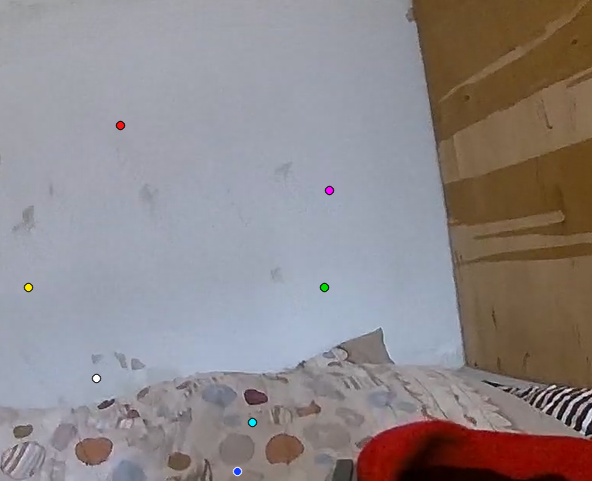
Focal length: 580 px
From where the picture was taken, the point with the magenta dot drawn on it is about 185 centimetres away.
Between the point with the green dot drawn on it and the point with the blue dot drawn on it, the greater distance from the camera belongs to the point with the green dot drawn on it.
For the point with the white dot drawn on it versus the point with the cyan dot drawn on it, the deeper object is the point with the white dot drawn on it.
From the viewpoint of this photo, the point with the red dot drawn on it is 174 centimetres away.
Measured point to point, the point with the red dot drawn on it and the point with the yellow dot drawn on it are 57 centimetres apart.
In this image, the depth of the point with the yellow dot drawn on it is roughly 163 centimetres.
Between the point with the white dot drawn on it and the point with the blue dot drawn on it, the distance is 102 centimetres.
